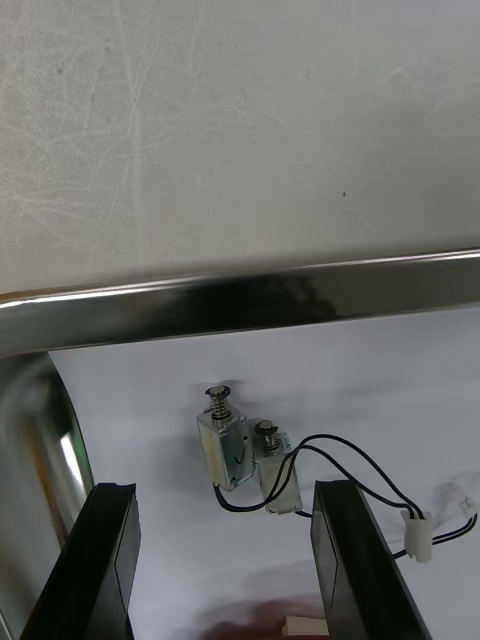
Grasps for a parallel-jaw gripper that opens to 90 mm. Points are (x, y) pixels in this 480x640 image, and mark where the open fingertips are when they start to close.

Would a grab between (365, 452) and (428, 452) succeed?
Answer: No

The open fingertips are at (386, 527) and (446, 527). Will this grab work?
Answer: Yes

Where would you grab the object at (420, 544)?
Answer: [[372, 530], [458, 530]]

